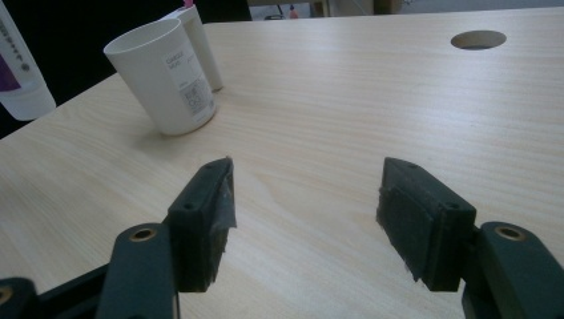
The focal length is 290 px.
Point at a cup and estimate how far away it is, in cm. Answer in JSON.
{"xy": [152, 56], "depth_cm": 24.8}
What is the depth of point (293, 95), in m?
0.31
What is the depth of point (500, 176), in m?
0.18
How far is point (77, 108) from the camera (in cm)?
44.2
